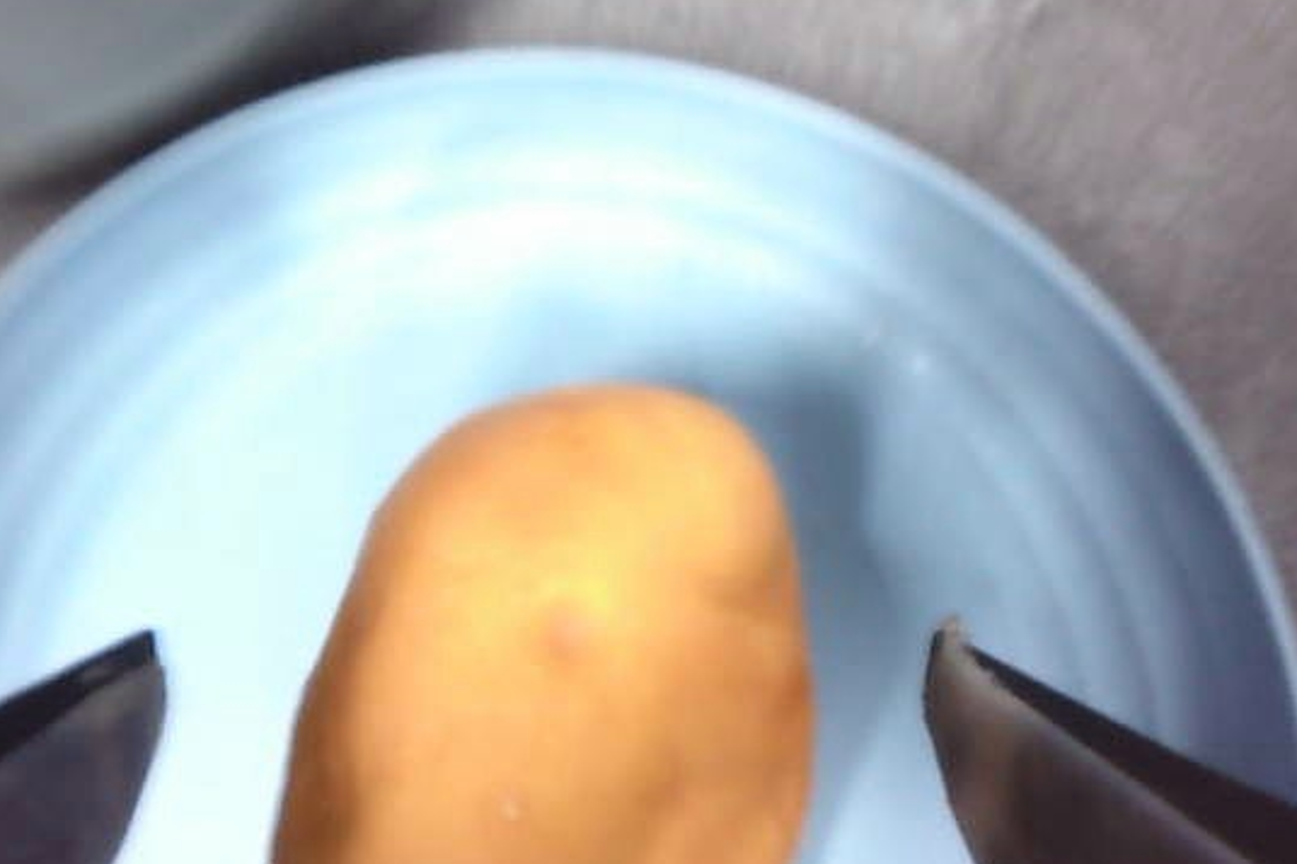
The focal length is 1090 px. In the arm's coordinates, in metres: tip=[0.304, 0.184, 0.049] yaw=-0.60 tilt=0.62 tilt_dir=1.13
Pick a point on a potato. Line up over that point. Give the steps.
Potato: pixel (567, 674)
Spot straight below the gripper: (548, 660)
Error right in the image ≈ 0.005 m
Error up in the image ≈ -0.002 m
Image right, in the arm's axes = (cos(yaw), sin(yaw)) = (cos(-0.60), sin(-0.60)) = (0.825, -0.565)
Image up, in the arm's axes = (-sin(yaw), cos(yaw)) = (0.565, 0.825)
Move = error right × image right + error up × image up = 0.005 × (0.825, -0.565) + (-0.002) × (0.565, 0.825) = (0.003, -0.004) m
Goal = tip + move = (0.304, 0.184) + (0.003, -0.004) = (0.307, 0.180) m
Distance to move = √(0.003² + (-0.004)²) = 0.005 m
Lined up already (within 0.02 m)? 0.005 < 0.02, so yes
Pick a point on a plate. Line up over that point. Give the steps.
Plate: pixel (485, 235)
Spot straight below the gripper: (548, 660)
Error right in the image ≈ -0.013 m
Error up in the image ≈ 0.066 m
Image right, in the arm's axes = (cos(yaw), sin(yaw)) = (cos(-0.60), sin(-0.60)) = (0.825, -0.565)
Image up, in the arm's axes = (-sin(yaw), cos(yaw)) = (0.565, 0.825)
Move = error right × image right + error up × image up = -0.013 × (0.825, -0.565) + 0.066 × (0.565, 0.825) = (0.027, 0.062) m
Goal = tip + move = (0.304, 0.184) + (0.027, 0.062) = (0.331, 0.246) m
Distance to move = √(0.027² + 0.062²) = 0.068 m
Lined up already (within 0.02 m)? 0.068 ≥ 0.02, so no
